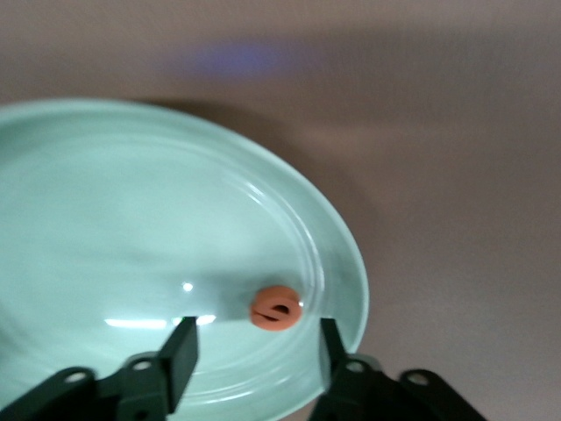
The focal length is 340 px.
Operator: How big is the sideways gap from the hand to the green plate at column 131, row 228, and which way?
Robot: left: 5.6 cm
